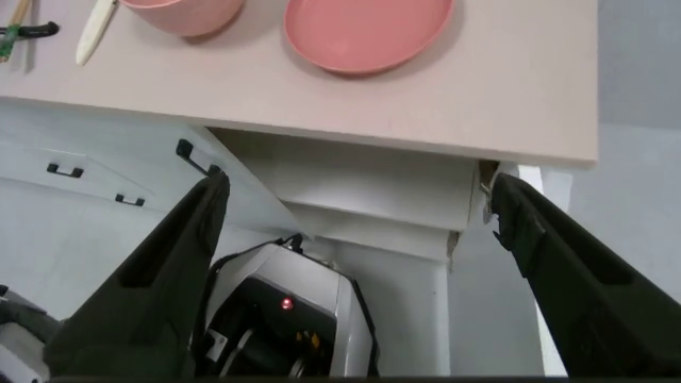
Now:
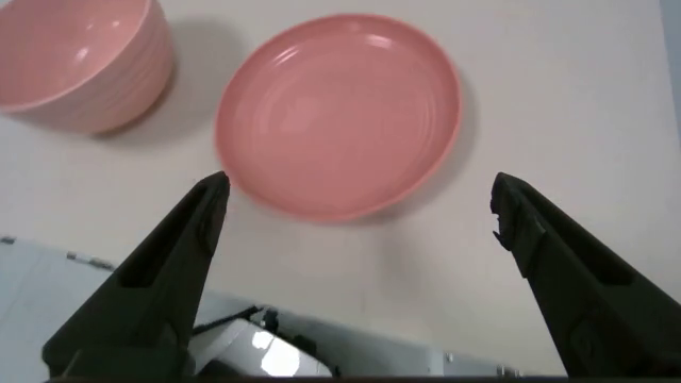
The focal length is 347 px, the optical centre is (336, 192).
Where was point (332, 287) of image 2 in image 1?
[366, 115]
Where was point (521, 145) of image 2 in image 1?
[488, 26]
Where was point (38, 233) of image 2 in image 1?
[160, 106]
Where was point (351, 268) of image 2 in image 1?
[378, 104]
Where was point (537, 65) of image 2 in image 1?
out of view
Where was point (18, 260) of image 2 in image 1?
[66, 211]
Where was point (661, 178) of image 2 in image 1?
[574, 38]
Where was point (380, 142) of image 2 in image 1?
[395, 31]
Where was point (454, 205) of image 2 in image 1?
[444, 64]
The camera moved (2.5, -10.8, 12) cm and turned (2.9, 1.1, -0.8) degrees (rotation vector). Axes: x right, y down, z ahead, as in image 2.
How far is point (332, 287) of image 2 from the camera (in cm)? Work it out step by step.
Same point in image 1: (366, 115)
Lens distortion: small
Without the rotation = (366, 115) rotated by (-2.9, -1.1, 0.8) degrees = (360, 134)
Shift in y = 134 - 287 = -153 px
Pixels from centre = 134 - 192 = -58 px
Depth = (focal length * move down - pixels from centre * move ahead) / shift = (347 * (-10.8) - (-58) * 12) / (-153) = (-3747.6 - (-696)) / (-153) = -3051.6 / (-153) = 19.9 cm
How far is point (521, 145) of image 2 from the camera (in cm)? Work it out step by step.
Same point in image 1: (488, 26)
Lens distortion: small
Without the rotation = (488, 26) rotated by (-2.9, -1.1, 0.8) degrees = (479, 50)
Shift in y = 50 - 145 = -95 px
Pixels from centre = 50 - 192 = -142 px
Depth = (focal length * move down - pixels from centre * move ahead) / shift = (347 * (-10.8) - (-142) * 12) / (-95) = (-3747.6 - (-1704)) / (-95) = -2043.6 / (-95) = 21.5 cm
